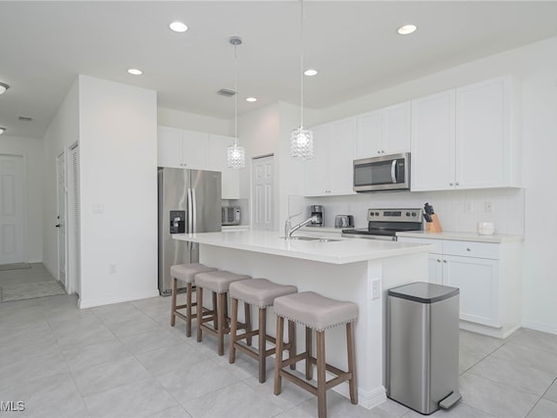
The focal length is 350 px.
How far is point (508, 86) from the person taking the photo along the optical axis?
3.29 meters

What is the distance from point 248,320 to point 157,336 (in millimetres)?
895

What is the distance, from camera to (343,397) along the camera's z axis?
212 cm

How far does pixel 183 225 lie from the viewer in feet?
15.8

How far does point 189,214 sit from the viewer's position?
4.87m

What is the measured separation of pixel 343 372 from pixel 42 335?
2.80 metres

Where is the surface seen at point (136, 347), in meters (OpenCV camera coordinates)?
(-1.20, 1.17, 2.89)

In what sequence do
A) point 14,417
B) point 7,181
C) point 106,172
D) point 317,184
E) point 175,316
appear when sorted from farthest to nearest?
1. point 7,181
2. point 317,184
3. point 106,172
4. point 175,316
5. point 14,417

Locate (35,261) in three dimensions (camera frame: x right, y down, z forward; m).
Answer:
(-5.29, 1.14, 7.42)

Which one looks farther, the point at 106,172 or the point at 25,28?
the point at 106,172

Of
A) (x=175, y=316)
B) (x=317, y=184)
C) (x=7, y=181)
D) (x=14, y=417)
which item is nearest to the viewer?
(x=14, y=417)

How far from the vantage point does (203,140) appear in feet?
18.2

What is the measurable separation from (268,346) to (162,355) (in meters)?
0.85

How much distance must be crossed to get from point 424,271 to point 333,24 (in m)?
2.15

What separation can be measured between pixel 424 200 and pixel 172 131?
367 cm

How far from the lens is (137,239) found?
4447 mm

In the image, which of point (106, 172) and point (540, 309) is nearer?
point (540, 309)

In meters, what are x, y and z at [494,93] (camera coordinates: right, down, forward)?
(2.07, -1.11, 3.38)

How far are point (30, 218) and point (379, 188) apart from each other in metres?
7.30

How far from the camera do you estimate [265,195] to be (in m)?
5.44

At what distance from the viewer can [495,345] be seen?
297cm

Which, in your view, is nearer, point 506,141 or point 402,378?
point 402,378

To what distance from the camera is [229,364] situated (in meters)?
2.59
